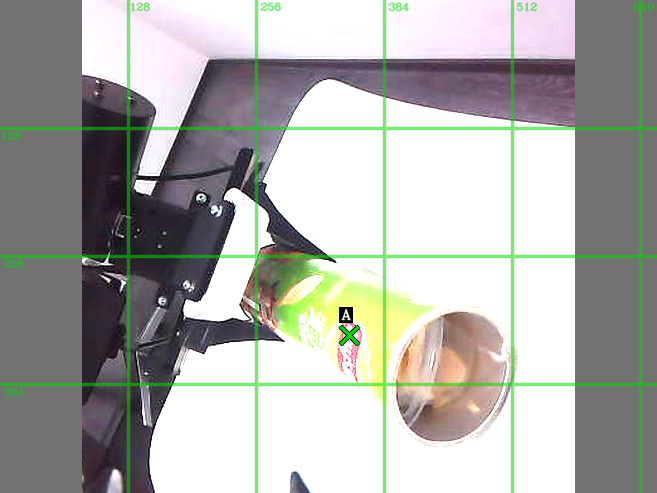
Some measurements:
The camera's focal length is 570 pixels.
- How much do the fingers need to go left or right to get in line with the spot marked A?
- right by 55 millimeters
